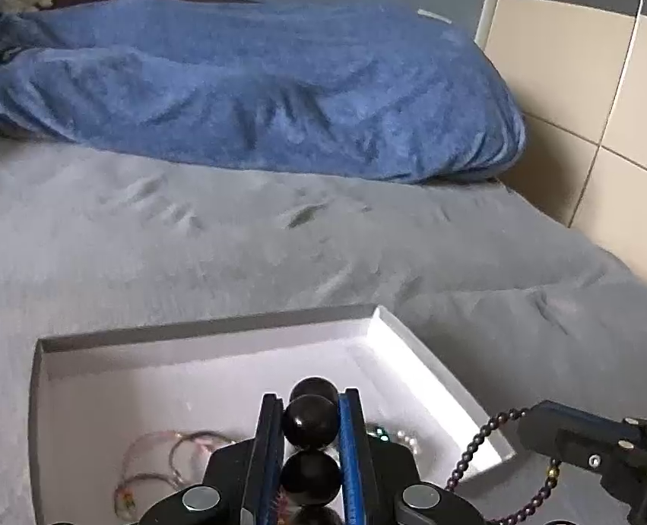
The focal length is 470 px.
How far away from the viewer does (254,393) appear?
333mm

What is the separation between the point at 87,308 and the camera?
0.38 metres

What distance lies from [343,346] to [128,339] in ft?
0.60

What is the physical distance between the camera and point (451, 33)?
3.746ft

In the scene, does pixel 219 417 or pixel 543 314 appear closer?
pixel 219 417

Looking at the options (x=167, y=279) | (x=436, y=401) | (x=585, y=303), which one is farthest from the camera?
(x=585, y=303)

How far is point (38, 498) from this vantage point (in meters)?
0.18

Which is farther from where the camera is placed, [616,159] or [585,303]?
[616,159]

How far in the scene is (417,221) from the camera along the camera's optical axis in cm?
76.5

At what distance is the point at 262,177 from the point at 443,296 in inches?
16.92

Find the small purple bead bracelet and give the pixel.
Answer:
[474,461]

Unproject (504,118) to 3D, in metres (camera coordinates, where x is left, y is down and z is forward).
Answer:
(-0.428, -0.347, 1.020)

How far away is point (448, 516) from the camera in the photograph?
0.07 meters

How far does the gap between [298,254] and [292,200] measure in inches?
7.82

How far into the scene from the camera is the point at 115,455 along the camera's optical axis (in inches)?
10.05

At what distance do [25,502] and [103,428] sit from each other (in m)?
0.08

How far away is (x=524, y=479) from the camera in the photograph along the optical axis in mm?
304

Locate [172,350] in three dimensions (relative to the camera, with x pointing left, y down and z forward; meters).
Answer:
(0.114, 0.066, 0.336)
